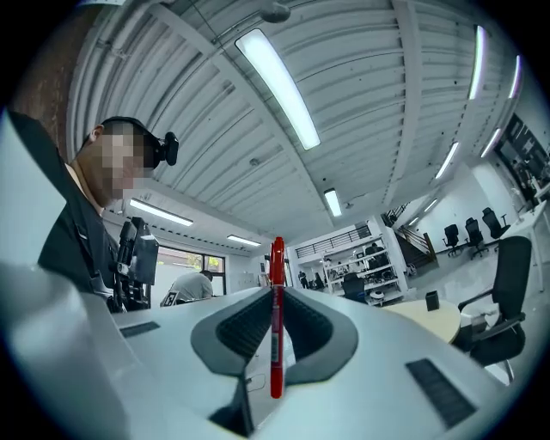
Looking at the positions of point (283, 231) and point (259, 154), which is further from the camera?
point (283, 231)

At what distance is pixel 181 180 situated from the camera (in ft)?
5.874

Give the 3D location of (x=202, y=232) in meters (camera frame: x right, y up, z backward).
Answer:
(-2.137, -0.293, -3.498)

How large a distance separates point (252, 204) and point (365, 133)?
2432 mm

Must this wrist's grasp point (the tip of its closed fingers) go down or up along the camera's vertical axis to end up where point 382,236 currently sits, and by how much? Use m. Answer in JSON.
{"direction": "down", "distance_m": 0.382}

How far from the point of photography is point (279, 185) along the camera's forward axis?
91.96 inches

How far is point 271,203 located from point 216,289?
12.251 ft

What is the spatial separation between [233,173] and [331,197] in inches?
68.28

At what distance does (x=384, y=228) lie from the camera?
336.7 cm

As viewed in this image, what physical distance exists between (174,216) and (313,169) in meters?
2.542

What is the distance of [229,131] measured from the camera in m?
1.333

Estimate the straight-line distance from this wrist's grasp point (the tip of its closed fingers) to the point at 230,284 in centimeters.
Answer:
518.9

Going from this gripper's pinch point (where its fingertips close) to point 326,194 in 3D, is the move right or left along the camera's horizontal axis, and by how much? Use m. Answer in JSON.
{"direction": "right", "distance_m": 0.896}

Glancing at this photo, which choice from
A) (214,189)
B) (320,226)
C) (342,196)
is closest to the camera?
(214,189)

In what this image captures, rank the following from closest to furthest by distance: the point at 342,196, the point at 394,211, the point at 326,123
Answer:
1. the point at 326,123
2. the point at 342,196
3. the point at 394,211

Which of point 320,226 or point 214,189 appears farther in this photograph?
point 320,226

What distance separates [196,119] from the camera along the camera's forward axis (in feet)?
3.611

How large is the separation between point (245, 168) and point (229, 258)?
13.122ft

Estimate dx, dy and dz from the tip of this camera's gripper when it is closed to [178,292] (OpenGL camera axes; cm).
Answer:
(-28.3, -15.6, -20.0)

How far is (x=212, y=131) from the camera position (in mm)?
1272

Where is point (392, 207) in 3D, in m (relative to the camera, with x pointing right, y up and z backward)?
(3.800, 0.486, -3.408)

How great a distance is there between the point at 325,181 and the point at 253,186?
1404 millimetres

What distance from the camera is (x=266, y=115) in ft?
3.561

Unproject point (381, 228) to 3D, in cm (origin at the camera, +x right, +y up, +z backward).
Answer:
(329.0, -18.0, -342.7)

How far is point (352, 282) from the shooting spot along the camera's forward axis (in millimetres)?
2329

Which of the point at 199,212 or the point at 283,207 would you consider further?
the point at 283,207

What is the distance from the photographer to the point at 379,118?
1.262 metres
